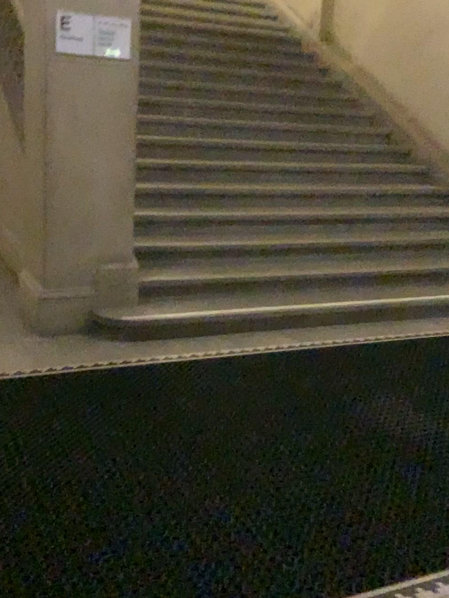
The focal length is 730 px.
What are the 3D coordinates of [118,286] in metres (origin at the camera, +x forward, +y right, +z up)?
(4.79, -0.69, 0.09)

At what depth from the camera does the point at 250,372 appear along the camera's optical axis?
4022mm

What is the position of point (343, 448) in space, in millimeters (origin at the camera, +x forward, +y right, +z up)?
(3176, 512, -641)

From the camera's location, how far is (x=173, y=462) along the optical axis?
298 cm

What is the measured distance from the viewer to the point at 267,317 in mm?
4862

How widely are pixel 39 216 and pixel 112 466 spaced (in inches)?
77.2

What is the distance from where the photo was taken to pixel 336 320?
493 centimetres

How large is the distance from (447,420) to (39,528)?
6.54 ft

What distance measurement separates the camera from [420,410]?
3625mm

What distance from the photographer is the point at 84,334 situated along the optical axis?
14.6 feet

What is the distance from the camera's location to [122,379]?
150 inches

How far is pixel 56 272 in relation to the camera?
4.38m

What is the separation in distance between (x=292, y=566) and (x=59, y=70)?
3.00 meters

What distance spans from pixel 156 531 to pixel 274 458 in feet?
2.38

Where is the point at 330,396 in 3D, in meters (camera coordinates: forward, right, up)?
(3.74, 0.53, -0.49)

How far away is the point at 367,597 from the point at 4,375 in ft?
7.30

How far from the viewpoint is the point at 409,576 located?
7.65 ft
